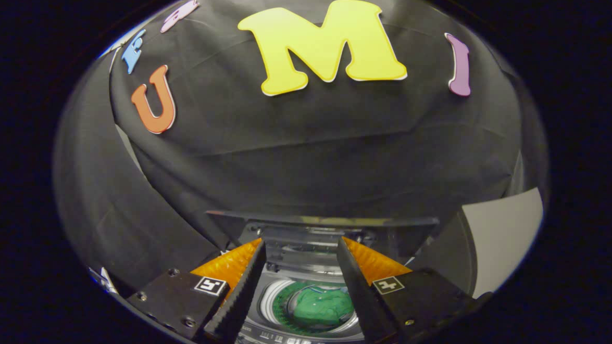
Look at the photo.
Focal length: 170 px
(1) Kindly provide the distance between the surface at (296, 83) and the surface at (286, 205). I need it in cm. Round it. Leave out the unit.
Solution: 53
(2) Kindly provide the distance between the surface at (363, 197) and the surface at (284, 202). I need it in cm. Round it. Leave out the unit.
Solution: 32
(3) Kindly provide the distance between the surface at (220, 119) and the surface at (362, 159). I need it in cm. Round it. Leave out the unit.
Solution: 46
